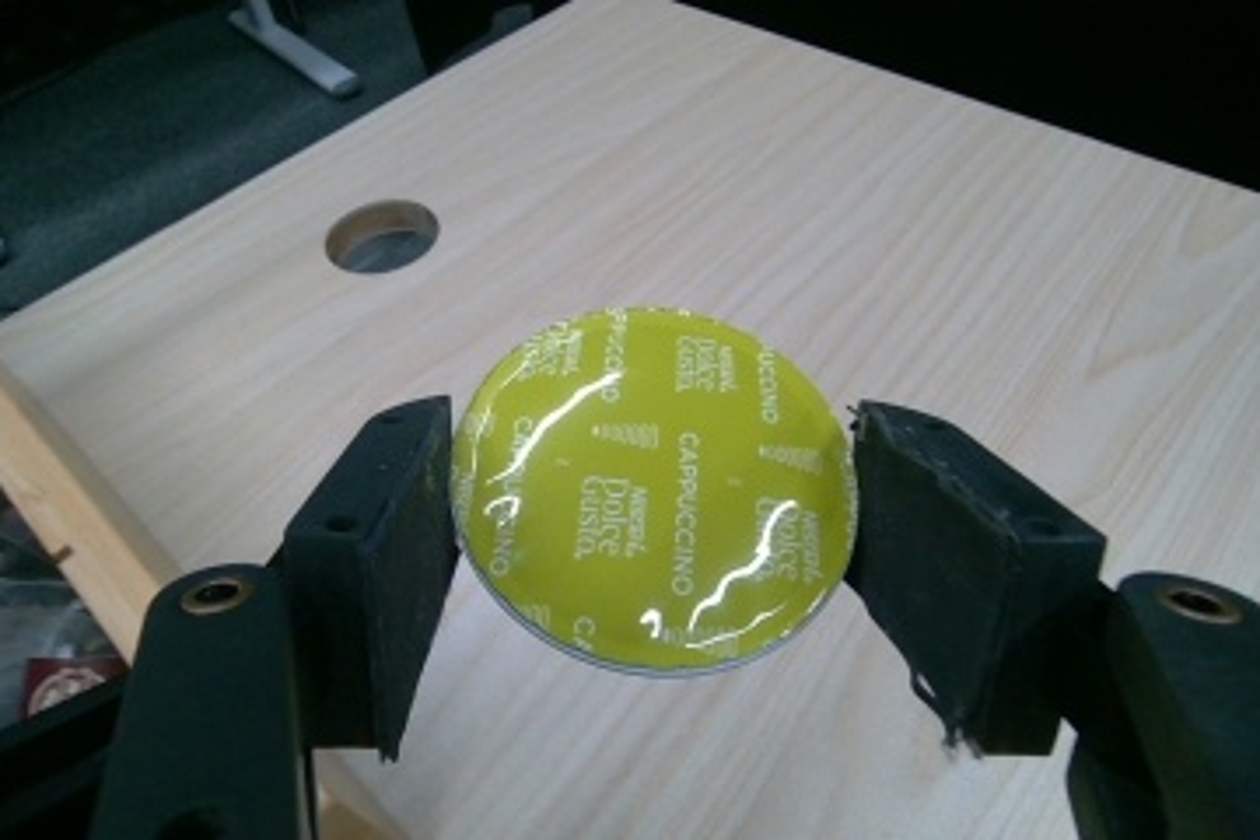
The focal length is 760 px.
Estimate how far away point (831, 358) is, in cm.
27.4
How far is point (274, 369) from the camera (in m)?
0.286
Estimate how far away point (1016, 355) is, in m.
0.272
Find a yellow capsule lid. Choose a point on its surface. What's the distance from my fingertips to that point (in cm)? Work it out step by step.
Where the fingertips would meet: pixel (653, 470), depth: about 11.4 cm
Yellow capsule lid: pixel (652, 491), depth: about 8.3 cm
Ahead = object depth - fingertip depth = 8.3 - 11.4 = -3.1 cm
Right of the fingertips: about -0.3 cm
Down from the fingertips: about 0.0 cm
Straight-line distance = sqrt(ahead^2 + right^2 + down^2) = sqrt((-3.1)^2 + (-0.3)^2 + 0.0^2) = 3.1 cm
